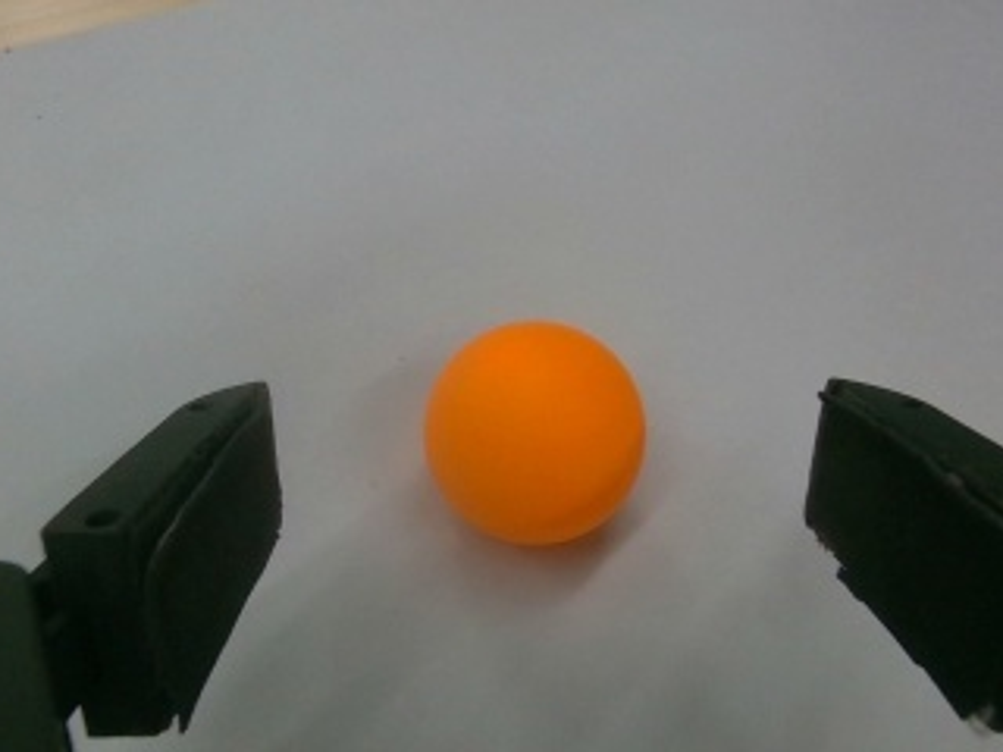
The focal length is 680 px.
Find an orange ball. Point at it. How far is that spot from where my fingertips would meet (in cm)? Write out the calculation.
Where the fingertips would meet: at (538, 415), depth ≈ 11.2 cm
Orange ball: at (534, 415), depth ≈ 10.8 cm
Ahead = object depth − fingertip depth = 10.8 − 11.2 = -0.4 cm
Right of the fingertips ≈ -0.1 cm
Down from the fingertips ≈ 0.0 cm
Distance = √(ahead² + right² + down²) = √((-0.4)² + (-0.1)² + 0.0²) = 0.4 cm
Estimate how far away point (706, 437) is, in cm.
14.8
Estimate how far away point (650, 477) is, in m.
0.141
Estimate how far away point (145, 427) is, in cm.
13.5
